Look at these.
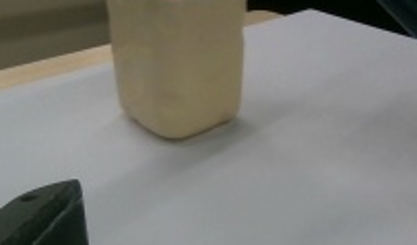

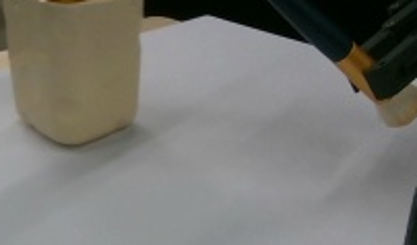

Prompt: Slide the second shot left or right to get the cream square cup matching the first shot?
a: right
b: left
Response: a

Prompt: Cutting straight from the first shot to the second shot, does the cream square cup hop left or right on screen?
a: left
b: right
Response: a

